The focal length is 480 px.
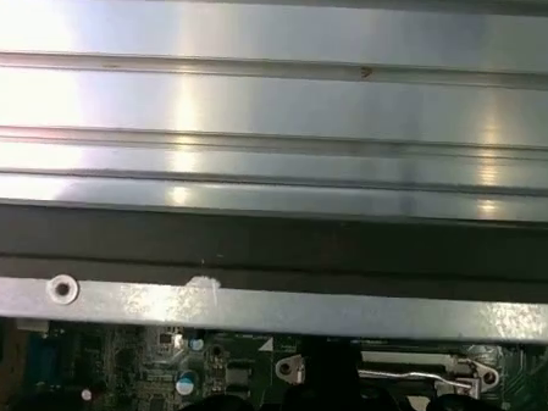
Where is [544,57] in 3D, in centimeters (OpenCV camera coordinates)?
(14.7, -8.0, 24.9)

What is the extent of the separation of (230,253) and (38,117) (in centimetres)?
22.7

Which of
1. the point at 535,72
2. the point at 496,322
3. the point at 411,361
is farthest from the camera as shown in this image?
the point at 535,72

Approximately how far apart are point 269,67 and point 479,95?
0.114 m

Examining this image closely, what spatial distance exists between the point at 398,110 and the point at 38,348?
0.692 ft

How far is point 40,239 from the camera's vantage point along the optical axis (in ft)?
0.268

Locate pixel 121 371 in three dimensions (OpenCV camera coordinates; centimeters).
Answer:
(-7.2, 7.8, 23.7)

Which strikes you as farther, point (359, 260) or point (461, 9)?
point (461, 9)

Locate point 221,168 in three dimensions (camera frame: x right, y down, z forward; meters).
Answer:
(-0.028, -0.020, 0.260)

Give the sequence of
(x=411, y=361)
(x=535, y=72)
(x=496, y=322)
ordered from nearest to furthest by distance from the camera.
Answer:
(x=496, y=322) < (x=411, y=361) < (x=535, y=72)

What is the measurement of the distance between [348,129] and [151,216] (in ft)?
0.623

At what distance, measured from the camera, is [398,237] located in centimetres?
7.8

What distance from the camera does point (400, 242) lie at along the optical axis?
7.8cm

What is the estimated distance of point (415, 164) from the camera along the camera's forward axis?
0.829ft

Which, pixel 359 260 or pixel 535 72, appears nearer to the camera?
pixel 359 260

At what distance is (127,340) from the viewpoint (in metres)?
0.237

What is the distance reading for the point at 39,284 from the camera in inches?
3.27

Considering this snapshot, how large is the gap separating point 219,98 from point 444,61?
0.124 metres

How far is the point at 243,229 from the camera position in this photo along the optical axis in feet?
0.261

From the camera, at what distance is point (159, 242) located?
8.0 centimetres

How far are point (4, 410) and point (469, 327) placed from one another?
20.9 cm

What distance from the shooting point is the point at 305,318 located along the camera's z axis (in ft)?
0.263
